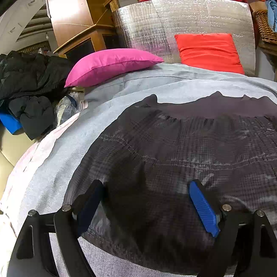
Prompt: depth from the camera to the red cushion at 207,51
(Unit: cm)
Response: approximately 58 centimetres

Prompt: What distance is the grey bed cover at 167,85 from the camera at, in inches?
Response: approximately 18 inches

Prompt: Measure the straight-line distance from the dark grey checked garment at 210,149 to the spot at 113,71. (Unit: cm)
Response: approximately 49 centimetres

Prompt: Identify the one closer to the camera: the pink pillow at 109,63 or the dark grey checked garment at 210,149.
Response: the dark grey checked garment

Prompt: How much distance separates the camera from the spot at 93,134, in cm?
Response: approximately 33 centimetres

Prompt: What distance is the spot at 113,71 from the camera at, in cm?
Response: approximately 48 centimetres

